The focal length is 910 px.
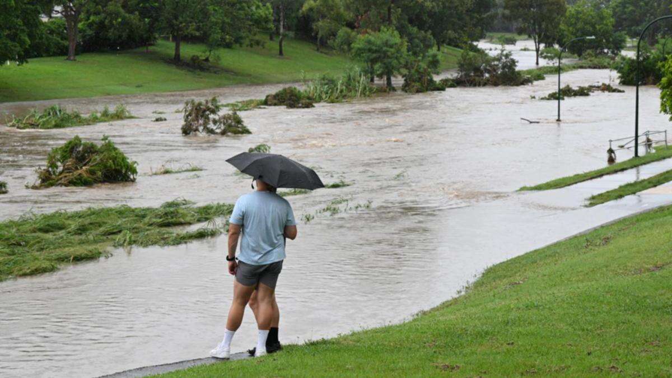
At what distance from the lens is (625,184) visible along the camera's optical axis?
2931 centimetres

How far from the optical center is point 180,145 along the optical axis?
4475cm

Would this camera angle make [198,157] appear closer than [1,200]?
No

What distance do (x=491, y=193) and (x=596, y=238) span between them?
11042mm

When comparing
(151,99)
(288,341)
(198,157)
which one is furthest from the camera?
(151,99)

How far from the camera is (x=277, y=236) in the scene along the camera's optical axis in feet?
32.4

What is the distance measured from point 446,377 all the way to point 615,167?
27657mm

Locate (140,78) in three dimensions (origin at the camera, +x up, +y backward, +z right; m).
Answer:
(9.52, -78.69, -16.89)

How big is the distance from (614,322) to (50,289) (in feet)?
37.4

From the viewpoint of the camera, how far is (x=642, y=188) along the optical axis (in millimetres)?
28062

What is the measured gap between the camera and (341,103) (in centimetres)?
7306

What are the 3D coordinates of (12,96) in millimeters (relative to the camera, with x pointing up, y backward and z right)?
(6568, -64812, -22989)

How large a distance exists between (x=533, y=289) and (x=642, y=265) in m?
1.97

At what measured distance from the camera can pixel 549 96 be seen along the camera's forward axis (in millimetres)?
76062

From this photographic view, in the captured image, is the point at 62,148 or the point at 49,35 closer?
the point at 62,148

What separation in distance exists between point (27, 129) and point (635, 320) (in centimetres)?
4627

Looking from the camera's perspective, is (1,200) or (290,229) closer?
(290,229)

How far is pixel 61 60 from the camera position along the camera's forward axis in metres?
79.2

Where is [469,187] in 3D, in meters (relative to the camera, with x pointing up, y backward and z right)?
(0.04, -31.73, 4.63)

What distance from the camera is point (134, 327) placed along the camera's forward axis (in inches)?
574

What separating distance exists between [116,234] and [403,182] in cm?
1299

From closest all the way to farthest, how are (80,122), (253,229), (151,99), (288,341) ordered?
(253,229) → (288,341) → (80,122) → (151,99)

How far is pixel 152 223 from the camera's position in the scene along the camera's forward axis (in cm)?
2430
